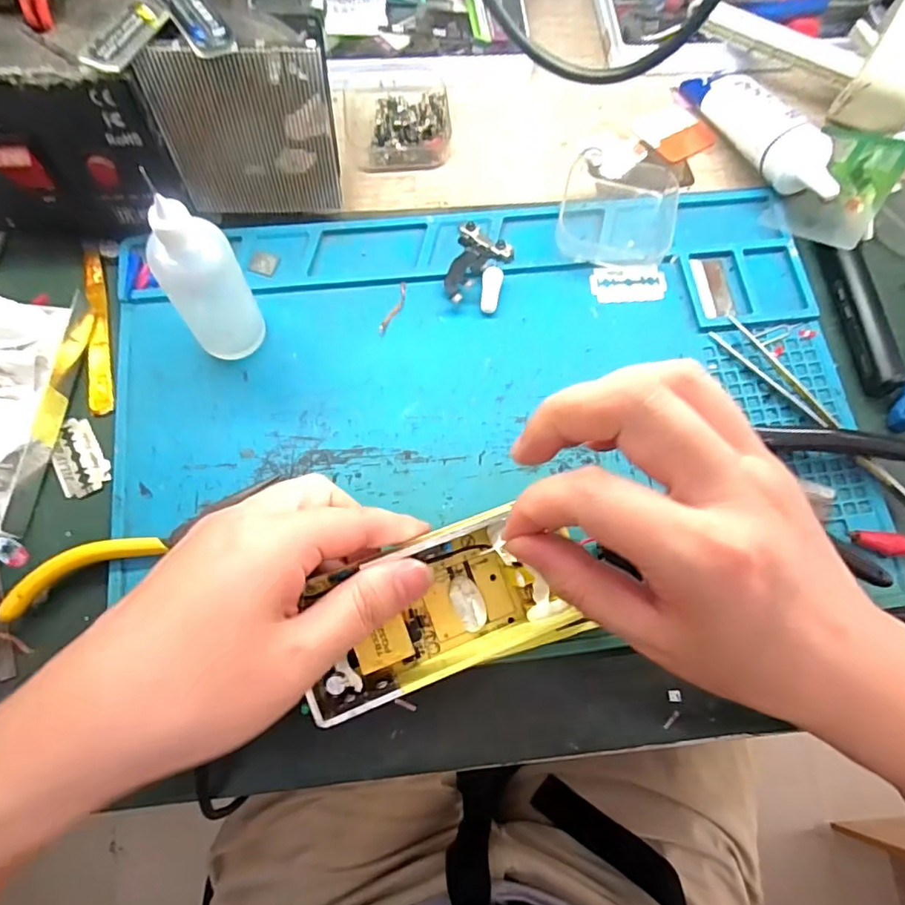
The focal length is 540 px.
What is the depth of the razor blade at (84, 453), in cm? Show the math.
Endpoints: (65, 422), (98, 492)
Physical size ≈ 3.8 cm
Size in the image = sqrt((98 - 65)^2 + (492 - 422)^2) = 77 px
Depth = focal length * physical size / size in the image = 540 * 3.8 / 77 = 26.6 cm
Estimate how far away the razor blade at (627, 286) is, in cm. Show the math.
Endpoints: (589, 285), (666, 283)
Physical size ≈ 4.3 cm
Size in the image = sqrt((666 - 589)^2 + (285 - 283)^2) = 77 px
Depth = focal length * physical size / size in the image = 540 * 4.3 / 77 = 30.2 cm
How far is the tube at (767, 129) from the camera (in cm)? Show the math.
Endpoints: (711, 75), (836, 196)
Physical size ≈ 10.2 cm
Size in the image = sqrt((836 - 711)^2 + (196 - 75)^2) = 174 px
Depth = focal length * physical size / size in the image = 540 * 10.2 / 174 = 31.7 cm
